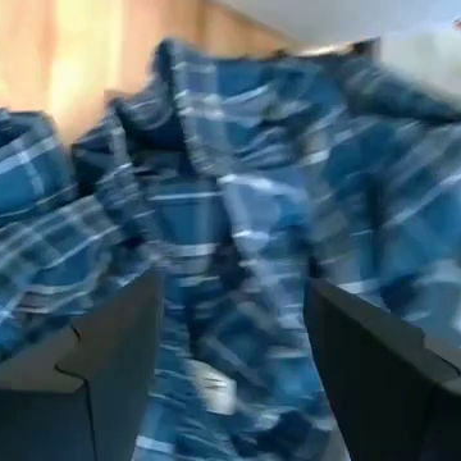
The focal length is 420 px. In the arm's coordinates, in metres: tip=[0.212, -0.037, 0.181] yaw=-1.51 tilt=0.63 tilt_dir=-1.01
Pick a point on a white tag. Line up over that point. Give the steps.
White tag: pixel (223, 405)
Going straight down, the gripper lands at: (80, 249)
Error right in the image ≈ 0.070 m
Error up in the image ≈ -0.089 m
Image right, in the arm's axes = (cos(yaw), sin(yaw)) = (cos(-1.51), sin(-1.51)) = (0.061, -0.998)
Image up, in the arm's axes = (-sin(yaw), cos(yaw)) = (0.998, 0.061)
Move = error right * image right + error up * image up = 0.070 * (0.061, -0.998) + (-0.089) * (0.998, 0.061) = (-0.085, -0.075) m
Target = tip + move = (0.212, -0.037) + (-0.085, -0.075) = (0.127, -0.112) m
Length of the move = sqrt((-0.085)^2 + (-0.075)^2) = 0.113 m
Lined up before the move (within 0.02 m)? 0.113 >= 0.02, so no
